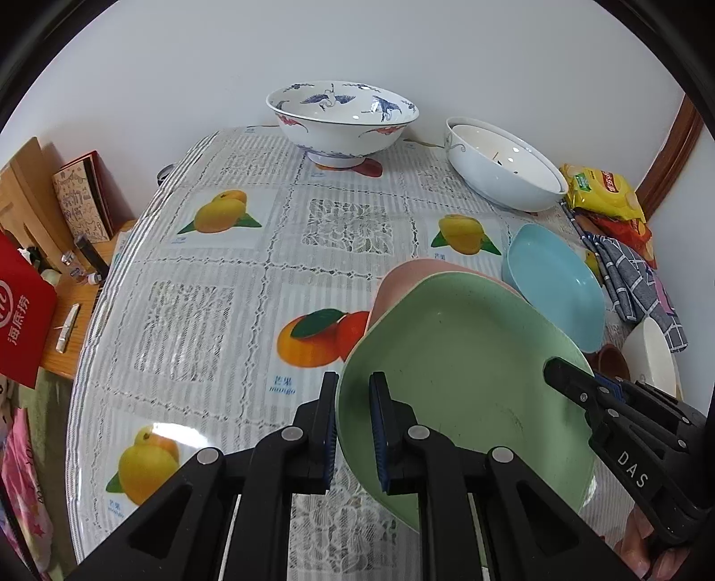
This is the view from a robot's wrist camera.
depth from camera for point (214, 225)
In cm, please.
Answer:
23.1
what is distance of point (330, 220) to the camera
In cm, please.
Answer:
25.0
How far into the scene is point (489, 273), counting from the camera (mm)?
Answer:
245
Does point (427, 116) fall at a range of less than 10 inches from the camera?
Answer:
Nope.
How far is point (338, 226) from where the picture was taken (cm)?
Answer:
24.6
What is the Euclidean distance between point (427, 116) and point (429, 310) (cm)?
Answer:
37.4
